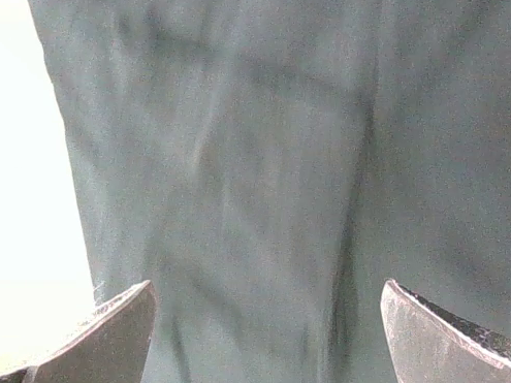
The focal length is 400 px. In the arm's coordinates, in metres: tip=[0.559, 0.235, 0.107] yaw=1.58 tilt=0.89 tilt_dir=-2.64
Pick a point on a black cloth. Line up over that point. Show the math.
Black cloth: pixel (282, 150)
Spot straight below the gripper: (346, 261)
Error right in the picture ≈ -0.038 m
Error up in the picture ≈ 0.061 m
Picture right, in the arm's axes = (cos(yaw), sin(yaw)) = (cos(1.58), sin(1.58)) = (-0.009, 1.000)
Picture up, in the arm's axes = (-sin(yaw), cos(yaw)) = (-1.000, -0.009)
Move = error right × picture right + error up × picture up = -0.038 × (-0.009, 1.000) + 0.061 × (-1.000, -0.009) = (-0.061, -0.039) m
New position = tip + move = (0.559, 0.235) + (-0.061, -0.039) = (0.498, 0.196) m
Distance to move = √((-0.061)² + (-0.039)²) = 0.072 m
Already lined up (within 0.02 m)? 0.072 ≥ 0.02, so no
